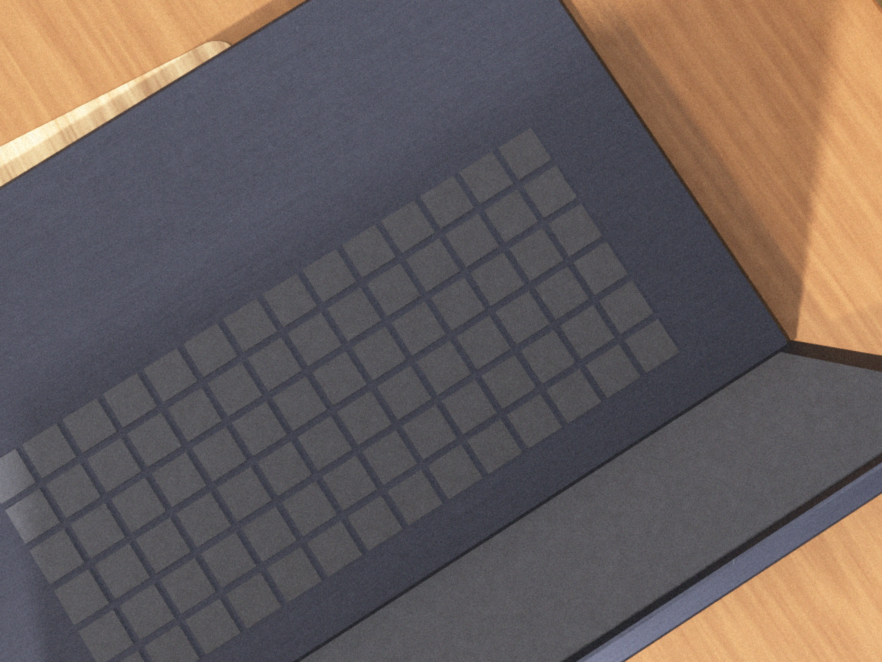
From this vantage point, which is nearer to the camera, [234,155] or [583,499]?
[583,499]

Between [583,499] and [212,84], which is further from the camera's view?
[212,84]

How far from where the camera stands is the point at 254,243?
792 mm

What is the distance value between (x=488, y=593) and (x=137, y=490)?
16.6 centimetres

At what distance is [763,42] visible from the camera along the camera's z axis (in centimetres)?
81.9

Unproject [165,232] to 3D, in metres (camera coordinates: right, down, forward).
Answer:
(-0.113, -0.041, 0.793)

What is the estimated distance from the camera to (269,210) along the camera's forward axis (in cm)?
79.5

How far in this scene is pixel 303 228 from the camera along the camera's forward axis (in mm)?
793

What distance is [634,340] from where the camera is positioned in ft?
2.577

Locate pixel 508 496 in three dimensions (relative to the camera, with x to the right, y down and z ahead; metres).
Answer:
(0.027, 0.067, 0.777)

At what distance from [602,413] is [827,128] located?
15.7 cm

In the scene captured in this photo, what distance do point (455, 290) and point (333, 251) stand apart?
0.052 metres

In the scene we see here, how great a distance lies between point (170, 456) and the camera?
0.779m

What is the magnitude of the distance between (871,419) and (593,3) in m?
0.273

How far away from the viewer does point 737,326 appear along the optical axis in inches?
31.00

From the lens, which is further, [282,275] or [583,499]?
[282,275]

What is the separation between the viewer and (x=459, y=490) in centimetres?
77.6
